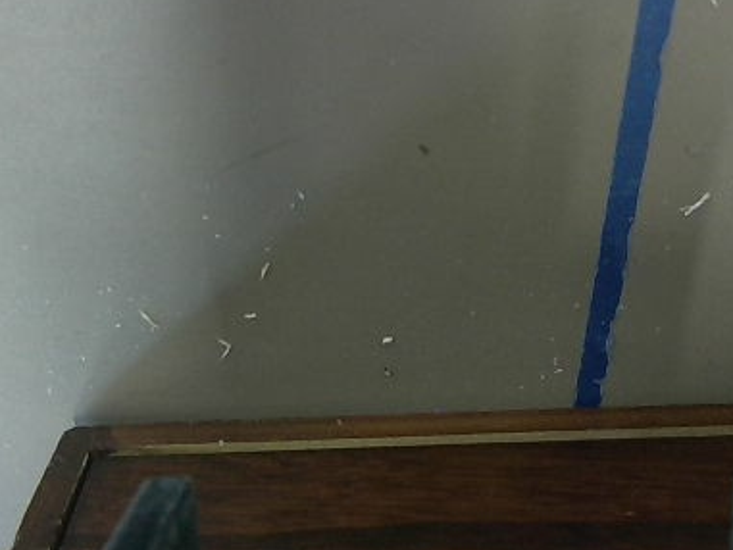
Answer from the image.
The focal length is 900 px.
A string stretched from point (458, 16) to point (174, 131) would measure 3.5 in.
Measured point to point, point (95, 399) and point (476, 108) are 6.5 in apart.
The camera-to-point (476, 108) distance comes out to 10.2 in.
